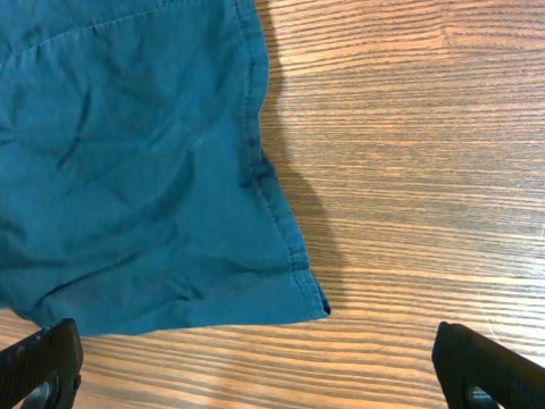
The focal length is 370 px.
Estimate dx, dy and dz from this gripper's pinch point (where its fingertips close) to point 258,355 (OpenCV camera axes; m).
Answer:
(-0.009, 0.079, 0.182)

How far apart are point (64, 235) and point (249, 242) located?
0.515 ft

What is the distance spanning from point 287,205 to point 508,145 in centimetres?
12.2

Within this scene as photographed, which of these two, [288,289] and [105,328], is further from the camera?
[105,328]

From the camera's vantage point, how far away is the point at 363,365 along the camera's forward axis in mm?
252

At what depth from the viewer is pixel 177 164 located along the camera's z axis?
24.0cm

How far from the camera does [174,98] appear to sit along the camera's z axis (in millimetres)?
228

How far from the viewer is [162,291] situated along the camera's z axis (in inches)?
10.96

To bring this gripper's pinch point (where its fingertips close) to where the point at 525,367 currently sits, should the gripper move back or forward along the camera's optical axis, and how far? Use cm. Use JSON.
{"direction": "back", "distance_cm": 2.6}

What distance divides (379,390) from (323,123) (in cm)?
18.6

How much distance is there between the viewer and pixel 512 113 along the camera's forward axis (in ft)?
0.598

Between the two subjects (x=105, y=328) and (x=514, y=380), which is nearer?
(x=514, y=380)

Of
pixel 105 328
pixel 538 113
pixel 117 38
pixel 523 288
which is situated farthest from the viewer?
pixel 105 328

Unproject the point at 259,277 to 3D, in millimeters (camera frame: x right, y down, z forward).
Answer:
(-9, 50, 250)

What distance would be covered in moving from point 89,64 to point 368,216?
20.4 centimetres

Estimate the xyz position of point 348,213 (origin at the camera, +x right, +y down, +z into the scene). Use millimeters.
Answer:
(45, 5, 222)

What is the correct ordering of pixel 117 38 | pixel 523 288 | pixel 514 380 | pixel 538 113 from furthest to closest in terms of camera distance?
pixel 117 38
pixel 523 288
pixel 538 113
pixel 514 380

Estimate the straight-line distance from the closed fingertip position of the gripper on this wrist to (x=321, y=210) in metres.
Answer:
0.139

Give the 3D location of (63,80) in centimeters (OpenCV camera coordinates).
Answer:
(-14.3, -8.5, 24.7)

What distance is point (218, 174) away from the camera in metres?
0.235

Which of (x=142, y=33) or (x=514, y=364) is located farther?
(x=142, y=33)

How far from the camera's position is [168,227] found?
25.8 centimetres

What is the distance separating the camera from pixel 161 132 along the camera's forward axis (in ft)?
0.780

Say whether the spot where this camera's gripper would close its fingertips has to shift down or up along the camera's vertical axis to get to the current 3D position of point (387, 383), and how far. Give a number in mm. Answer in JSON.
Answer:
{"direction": "down", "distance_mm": 87}

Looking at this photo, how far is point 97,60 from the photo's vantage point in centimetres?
23.5

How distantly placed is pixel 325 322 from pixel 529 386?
19.2cm

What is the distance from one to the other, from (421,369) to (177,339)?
18.2cm
